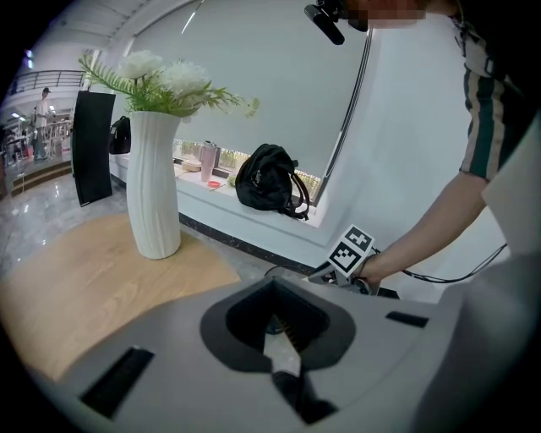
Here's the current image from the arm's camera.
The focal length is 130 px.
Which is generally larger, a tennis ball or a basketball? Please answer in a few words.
A basketball is larger.

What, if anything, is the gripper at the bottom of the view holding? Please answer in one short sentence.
The gripper does not appear to be holding anything.

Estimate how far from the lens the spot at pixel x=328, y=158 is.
around 744 mm

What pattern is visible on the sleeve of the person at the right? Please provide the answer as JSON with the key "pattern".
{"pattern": "stripes"}

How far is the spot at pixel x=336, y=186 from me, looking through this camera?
around 617 mm

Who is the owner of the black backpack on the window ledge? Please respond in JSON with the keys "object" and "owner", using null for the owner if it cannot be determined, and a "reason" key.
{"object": "black backpack", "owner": null, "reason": "The photo does not show who owns the backpack."}

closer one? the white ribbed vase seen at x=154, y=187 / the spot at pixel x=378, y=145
the white ribbed vase seen at x=154, y=187

